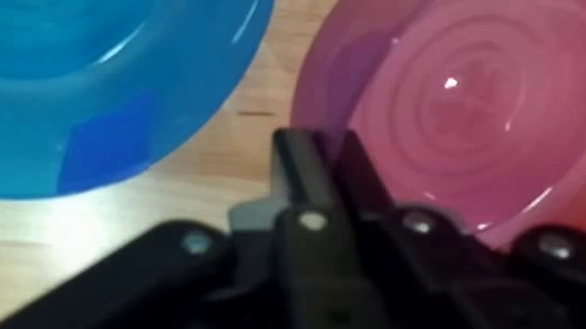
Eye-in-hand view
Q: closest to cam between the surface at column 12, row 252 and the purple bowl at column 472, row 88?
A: Pretty sure it's the purple bowl at column 472, row 88.
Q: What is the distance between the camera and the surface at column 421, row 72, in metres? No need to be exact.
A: About 0.20 metres from the camera.
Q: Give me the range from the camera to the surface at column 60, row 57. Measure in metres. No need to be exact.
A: Estimated at 0.22 metres.
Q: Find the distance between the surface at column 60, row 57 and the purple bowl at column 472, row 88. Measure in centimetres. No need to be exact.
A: Looks like 11 centimetres.
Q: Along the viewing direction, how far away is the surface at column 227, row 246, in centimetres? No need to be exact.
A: 12 centimetres from the camera.
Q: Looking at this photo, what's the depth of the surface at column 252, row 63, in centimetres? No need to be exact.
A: 24 centimetres, roughly.
